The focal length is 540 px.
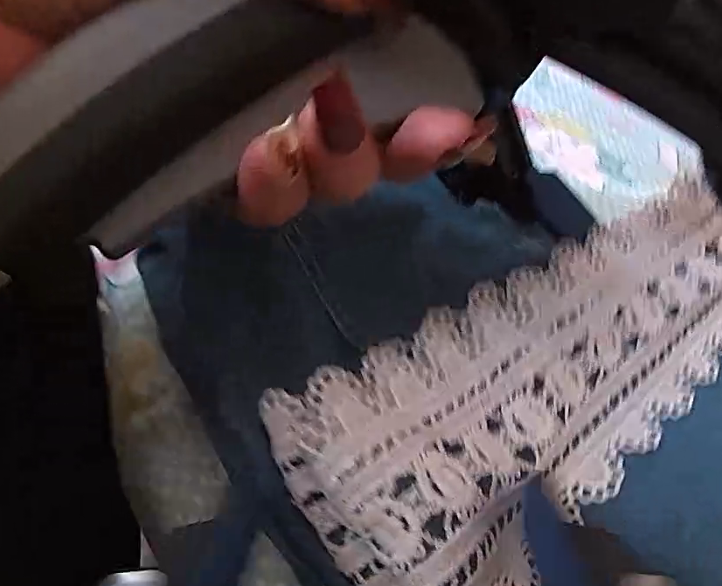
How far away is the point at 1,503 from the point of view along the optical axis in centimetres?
13.4

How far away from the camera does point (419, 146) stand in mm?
119

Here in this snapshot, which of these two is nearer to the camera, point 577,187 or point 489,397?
point 489,397

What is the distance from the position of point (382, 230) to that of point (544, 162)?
0.155m

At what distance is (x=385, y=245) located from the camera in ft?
0.659

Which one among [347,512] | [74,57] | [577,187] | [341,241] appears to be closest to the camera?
[74,57]

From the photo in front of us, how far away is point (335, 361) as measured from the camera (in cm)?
16.5

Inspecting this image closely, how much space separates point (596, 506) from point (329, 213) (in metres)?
0.141

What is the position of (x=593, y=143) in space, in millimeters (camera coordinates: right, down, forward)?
(162, -109, 345)

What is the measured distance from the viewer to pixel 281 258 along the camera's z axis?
0.625 feet

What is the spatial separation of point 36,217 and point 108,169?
1.5 centimetres

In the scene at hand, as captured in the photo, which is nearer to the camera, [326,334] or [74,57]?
[74,57]

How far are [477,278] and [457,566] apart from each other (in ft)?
0.338

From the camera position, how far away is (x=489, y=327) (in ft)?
0.554

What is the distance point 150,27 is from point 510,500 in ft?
0.462

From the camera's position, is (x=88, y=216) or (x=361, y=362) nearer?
(x=88, y=216)

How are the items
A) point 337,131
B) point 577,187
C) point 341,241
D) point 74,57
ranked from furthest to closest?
point 577,187, point 341,241, point 337,131, point 74,57

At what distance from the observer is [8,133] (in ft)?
0.254

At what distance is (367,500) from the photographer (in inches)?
5.22

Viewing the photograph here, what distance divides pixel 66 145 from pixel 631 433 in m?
0.168

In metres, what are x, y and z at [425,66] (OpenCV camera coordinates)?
(0.013, -0.050, 0.109)

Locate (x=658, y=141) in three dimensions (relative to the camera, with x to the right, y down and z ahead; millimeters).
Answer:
(236, -128, 374)

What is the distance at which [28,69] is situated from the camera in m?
0.080
